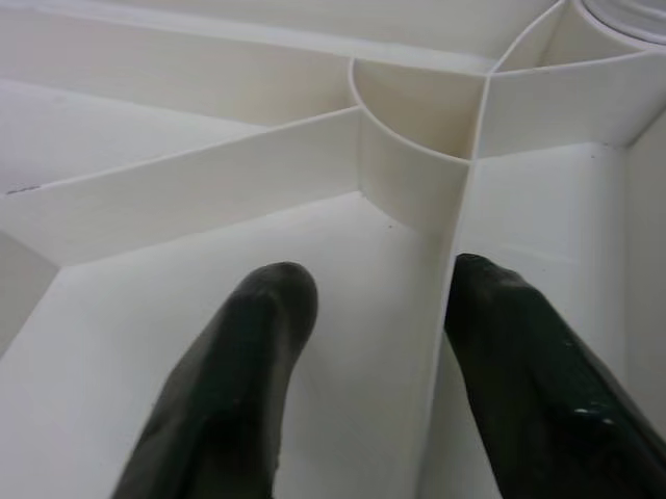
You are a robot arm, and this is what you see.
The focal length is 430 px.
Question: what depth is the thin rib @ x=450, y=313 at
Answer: About 3.5 inches.

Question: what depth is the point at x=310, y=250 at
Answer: About 5.3 inches.

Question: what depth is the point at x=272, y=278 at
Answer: About 3.3 inches.

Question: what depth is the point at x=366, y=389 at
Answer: About 4.1 inches.

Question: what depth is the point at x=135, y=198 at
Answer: About 5.0 inches.

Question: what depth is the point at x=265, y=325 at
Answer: About 2.7 inches.

